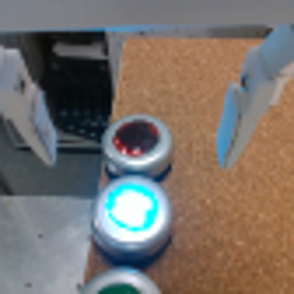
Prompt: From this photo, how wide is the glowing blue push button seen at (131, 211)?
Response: approximately 2.3 inches

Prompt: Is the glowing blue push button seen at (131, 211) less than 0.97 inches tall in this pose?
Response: no

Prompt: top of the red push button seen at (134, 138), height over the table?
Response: approximately 1.7 inches

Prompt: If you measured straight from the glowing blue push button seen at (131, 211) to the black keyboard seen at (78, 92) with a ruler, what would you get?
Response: approximately 65.1 inches

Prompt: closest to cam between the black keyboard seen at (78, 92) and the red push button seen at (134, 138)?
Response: the red push button

